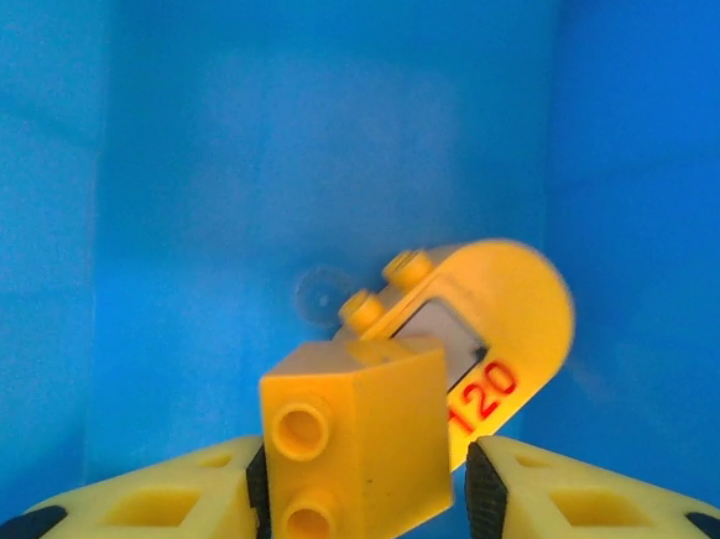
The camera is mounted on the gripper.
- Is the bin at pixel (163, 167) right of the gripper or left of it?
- left
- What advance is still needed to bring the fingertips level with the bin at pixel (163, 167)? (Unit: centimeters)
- 6 cm
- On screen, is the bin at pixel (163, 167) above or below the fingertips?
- above
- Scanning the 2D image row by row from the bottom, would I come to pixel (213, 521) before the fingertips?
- yes
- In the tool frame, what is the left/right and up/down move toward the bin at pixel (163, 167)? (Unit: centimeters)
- 6 cm to the left, 4 cm up
